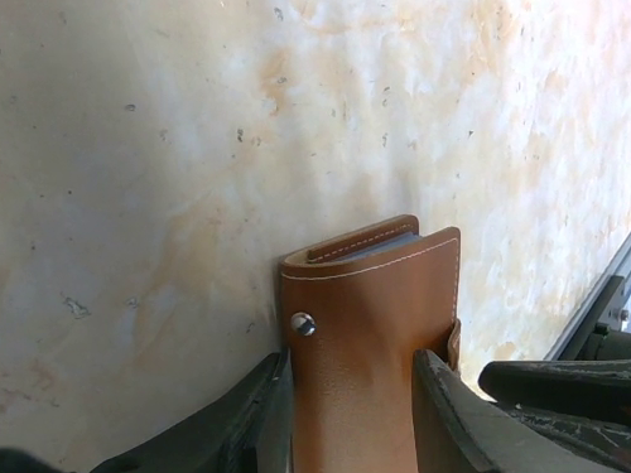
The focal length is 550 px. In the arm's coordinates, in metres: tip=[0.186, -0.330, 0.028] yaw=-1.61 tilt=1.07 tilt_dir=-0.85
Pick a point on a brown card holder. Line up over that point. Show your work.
Brown card holder: at (367, 305)
Going straight down, the gripper lands at: (336, 360)
Error right in the picture ≈ 0.009 m
Error up in the picture ≈ 0.014 m
Picture right, in the arm's axes = (cos(yaw), sin(yaw)) = (cos(-1.61), sin(-1.61)) = (-0.039, -0.999)
Picture up, in the arm's axes = (-sin(yaw), cos(yaw)) = (0.999, -0.039)
Move = error right · picture right + error up · picture up = 0.009 · (-0.039, -0.999) + 0.014 · (0.999, -0.039) = (0.014, -0.010) m
Target = tip + move = (0.186, -0.330) + (0.014, -0.010) = (0.200, -0.340) m
Distance to move = √(0.014² + (-0.010)²) = 0.017 m
Lined up before the move (within 0.02 m)? 0.017 < 0.02, so yes
